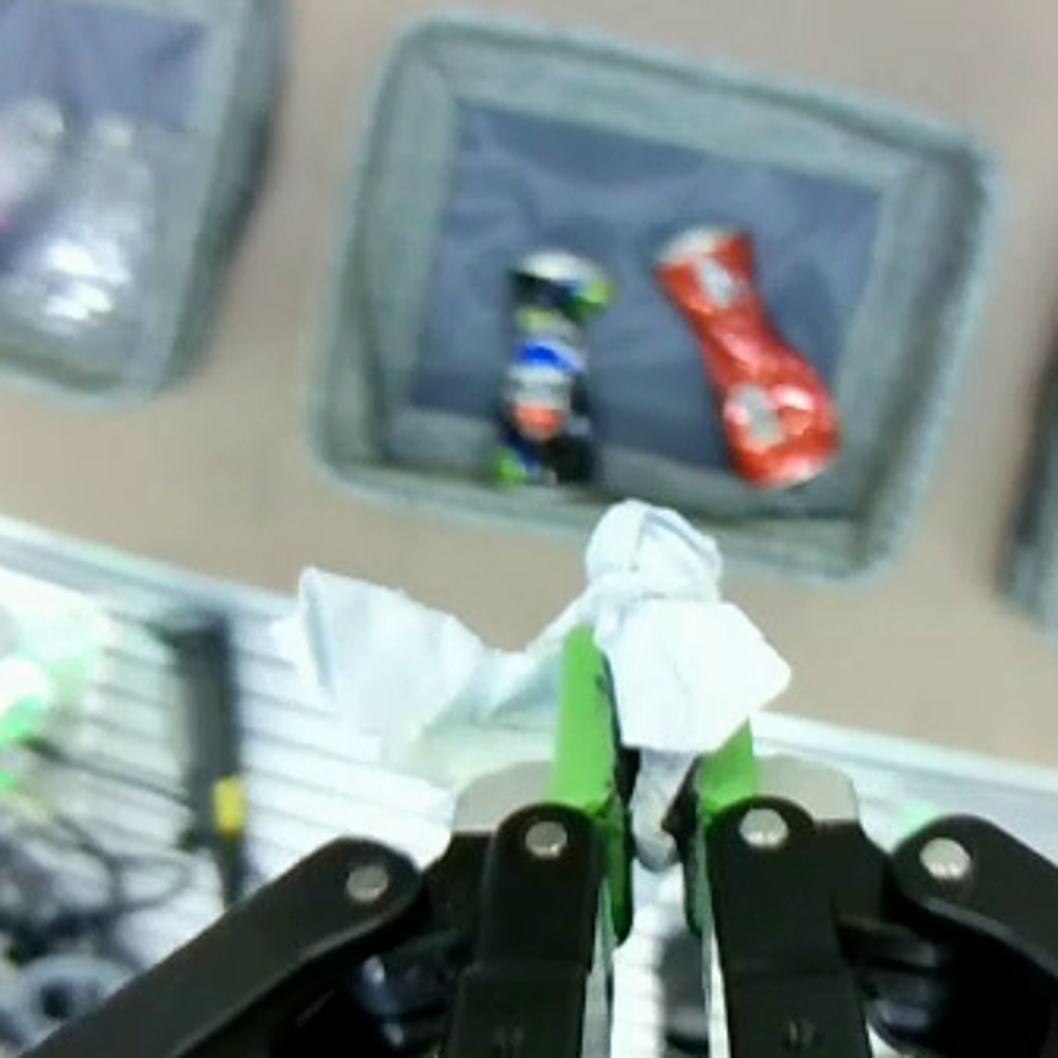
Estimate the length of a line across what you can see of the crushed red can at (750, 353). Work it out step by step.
Real span ≈ 12.7 cm
Opposite edges: (699, 228), (801, 479)
Apparent span = sqrt((801 - 699)^2 + (479 - 228)^2) = 271 px
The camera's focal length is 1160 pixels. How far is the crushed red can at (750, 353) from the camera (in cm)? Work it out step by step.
Distance from the camera = focal length * real span / apparent span = 1160 * 12.7 / 271 = 54.4 cm
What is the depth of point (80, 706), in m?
0.77
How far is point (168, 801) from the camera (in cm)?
77.3
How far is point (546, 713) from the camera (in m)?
0.15
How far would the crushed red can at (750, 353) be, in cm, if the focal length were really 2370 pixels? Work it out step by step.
Distance from the camera = focal length * real span / apparent span = 2370 * 12.7 / 271 = 111.1 cm
